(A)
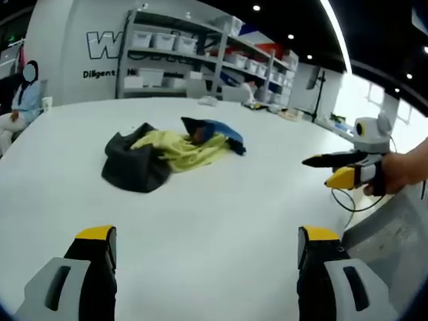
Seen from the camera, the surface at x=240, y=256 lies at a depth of 0.18 m.
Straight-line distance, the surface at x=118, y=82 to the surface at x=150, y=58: 0.68 m.
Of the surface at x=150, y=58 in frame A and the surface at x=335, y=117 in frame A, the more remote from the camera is the surface at x=335, y=117 in frame A.
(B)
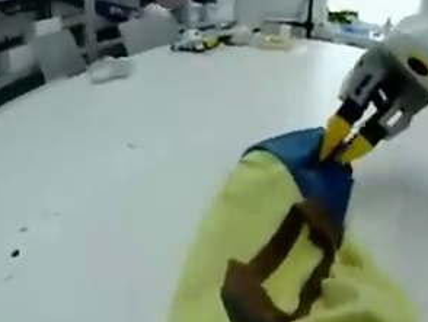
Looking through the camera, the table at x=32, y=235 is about 0.29 m away.
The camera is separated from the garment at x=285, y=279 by 0.20 m.
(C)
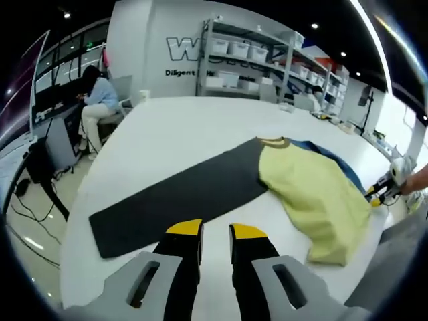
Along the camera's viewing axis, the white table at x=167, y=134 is 0.42 m out.
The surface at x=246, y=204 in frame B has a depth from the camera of 0.25 m.
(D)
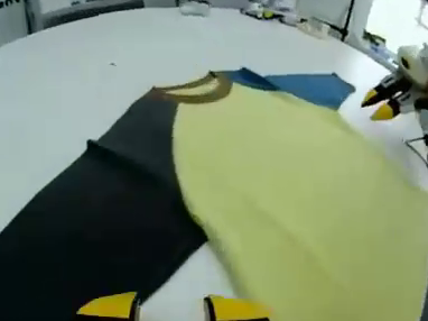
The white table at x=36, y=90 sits 0.30 m from the camera.
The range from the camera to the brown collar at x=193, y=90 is 0.33 m.
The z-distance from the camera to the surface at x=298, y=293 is 0.16 m.
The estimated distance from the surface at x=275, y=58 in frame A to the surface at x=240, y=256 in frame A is 4.22 m.
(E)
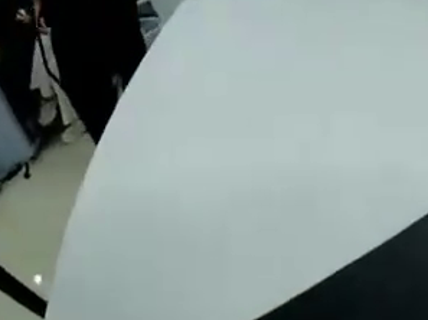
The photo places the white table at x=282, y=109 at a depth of 0.27 m.
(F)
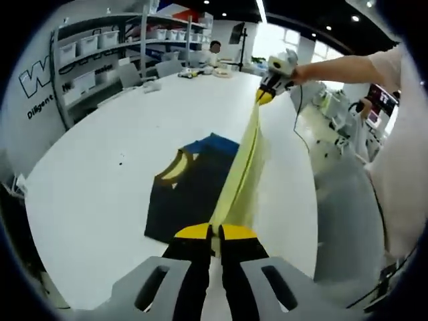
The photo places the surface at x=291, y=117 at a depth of 0.73 m.
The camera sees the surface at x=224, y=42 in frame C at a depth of 1.57 m.
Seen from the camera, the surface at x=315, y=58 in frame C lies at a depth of 2.50 m.
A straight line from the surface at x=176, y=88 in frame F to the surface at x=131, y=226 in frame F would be 0.89 m long.
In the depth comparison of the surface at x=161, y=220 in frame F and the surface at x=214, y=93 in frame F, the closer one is the surface at x=161, y=220 in frame F.
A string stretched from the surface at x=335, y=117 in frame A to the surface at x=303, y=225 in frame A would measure 4.05 m.
